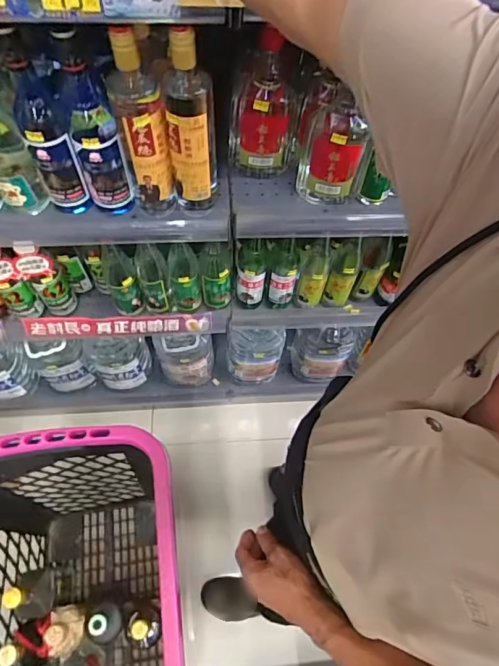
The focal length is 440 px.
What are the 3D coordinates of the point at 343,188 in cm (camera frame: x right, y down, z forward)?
(14.8, -22.9, 69.7)

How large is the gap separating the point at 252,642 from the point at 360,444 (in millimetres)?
1109

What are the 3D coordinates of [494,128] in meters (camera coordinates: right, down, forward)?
(0.145, -0.121, 0.260)

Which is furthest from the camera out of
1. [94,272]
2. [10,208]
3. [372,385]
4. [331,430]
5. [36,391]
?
[36,391]

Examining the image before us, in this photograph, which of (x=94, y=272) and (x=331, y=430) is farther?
(x=94, y=272)

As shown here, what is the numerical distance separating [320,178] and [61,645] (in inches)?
35.10

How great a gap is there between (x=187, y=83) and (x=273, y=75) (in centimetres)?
16.4

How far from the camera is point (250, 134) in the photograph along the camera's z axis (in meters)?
0.670

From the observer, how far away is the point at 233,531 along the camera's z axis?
128.7 cm

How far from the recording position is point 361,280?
3.186 ft

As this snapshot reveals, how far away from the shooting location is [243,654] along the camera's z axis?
116.1cm

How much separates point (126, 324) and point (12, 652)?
2.013 ft

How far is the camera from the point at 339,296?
991 mm

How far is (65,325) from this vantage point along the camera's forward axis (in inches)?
38.65

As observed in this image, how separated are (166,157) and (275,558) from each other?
0.543 m

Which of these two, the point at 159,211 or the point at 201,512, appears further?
the point at 201,512

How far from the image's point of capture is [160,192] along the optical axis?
664mm

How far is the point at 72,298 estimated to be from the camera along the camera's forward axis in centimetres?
98.3

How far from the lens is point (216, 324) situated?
102.2cm

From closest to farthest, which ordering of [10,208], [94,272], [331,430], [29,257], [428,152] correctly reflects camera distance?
1. [428,152]
2. [331,430]
3. [10,208]
4. [29,257]
5. [94,272]

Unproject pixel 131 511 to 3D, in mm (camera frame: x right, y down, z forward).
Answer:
(-272, 412, 1020)

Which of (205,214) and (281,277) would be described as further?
(281,277)

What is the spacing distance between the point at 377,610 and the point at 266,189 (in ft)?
2.000
